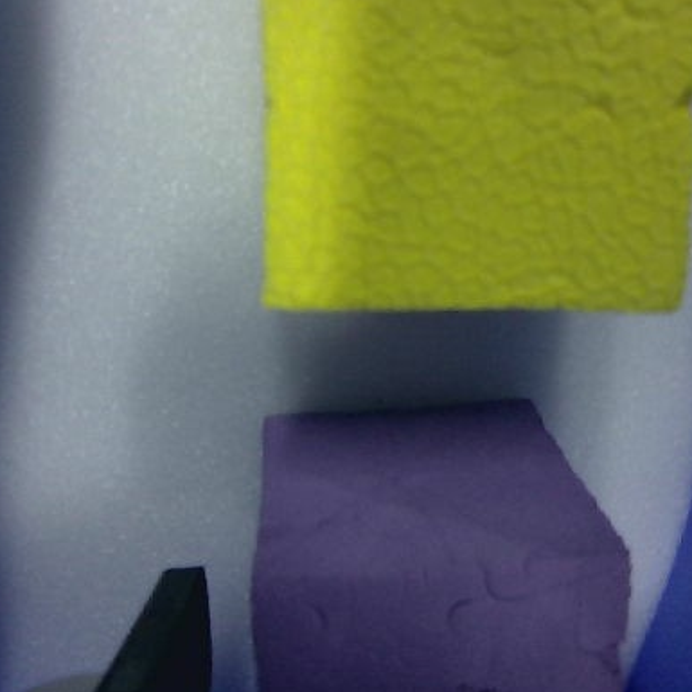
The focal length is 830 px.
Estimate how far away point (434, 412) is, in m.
0.176
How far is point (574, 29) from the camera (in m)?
0.102
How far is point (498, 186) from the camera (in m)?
0.106
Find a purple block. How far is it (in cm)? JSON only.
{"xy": [441, 563], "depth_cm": 12.5}
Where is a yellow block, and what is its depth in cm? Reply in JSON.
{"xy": [480, 76], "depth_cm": 10.2}
